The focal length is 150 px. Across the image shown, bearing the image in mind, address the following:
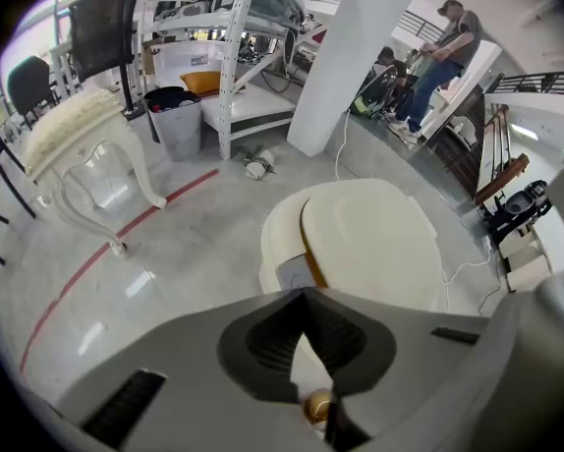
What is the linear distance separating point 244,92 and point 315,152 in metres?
0.59

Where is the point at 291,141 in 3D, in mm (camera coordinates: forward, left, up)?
(813, -50, 515)

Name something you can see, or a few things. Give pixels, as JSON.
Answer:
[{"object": "lid", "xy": [367, 239]}]

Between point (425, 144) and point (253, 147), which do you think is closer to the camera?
point (253, 147)

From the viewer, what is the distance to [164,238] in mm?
429

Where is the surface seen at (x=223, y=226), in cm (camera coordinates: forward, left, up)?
(49.9, 20.1, -0.3)

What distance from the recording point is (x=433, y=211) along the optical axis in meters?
0.62

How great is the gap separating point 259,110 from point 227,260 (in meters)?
0.71

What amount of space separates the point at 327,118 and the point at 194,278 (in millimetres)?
898

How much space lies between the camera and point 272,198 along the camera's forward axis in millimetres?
602

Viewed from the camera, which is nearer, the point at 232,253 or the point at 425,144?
the point at 232,253

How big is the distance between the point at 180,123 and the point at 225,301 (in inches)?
25.04

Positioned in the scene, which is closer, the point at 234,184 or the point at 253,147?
the point at 234,184

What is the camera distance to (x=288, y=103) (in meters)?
0.75

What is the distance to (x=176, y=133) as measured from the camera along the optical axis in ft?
1.49

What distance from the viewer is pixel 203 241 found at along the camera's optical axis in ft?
1.51

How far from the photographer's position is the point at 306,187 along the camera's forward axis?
684 mm

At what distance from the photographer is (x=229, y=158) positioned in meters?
0.64
